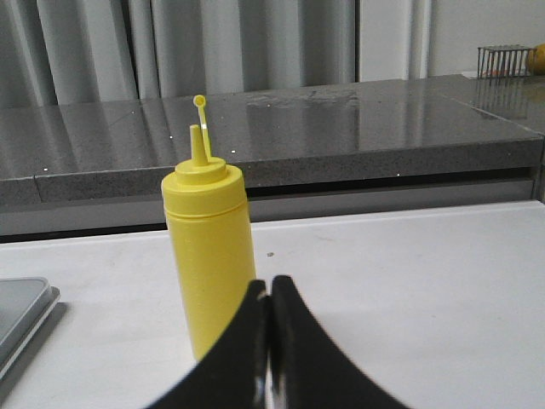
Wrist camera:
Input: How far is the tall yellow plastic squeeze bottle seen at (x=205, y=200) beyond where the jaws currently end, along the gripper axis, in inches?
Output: 6.9 in from the fingertips.
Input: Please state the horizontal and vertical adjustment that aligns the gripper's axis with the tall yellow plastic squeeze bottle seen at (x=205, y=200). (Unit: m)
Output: Move 0.049 m to the left and 0.036 m down.
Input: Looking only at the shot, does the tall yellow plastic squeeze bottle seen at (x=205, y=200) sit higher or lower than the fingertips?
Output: In the shot, the tall yellow plastic squeeze bottle seen at (x=205, y=200) appears higher than the fingertips.
